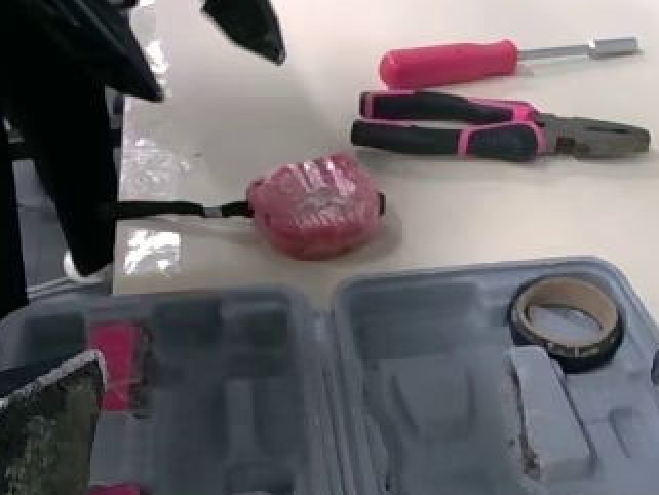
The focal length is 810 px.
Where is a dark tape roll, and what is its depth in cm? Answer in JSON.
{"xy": [561, 290], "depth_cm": 31.7}
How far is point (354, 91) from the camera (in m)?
0.48
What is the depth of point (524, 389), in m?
0.29
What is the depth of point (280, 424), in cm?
28.2
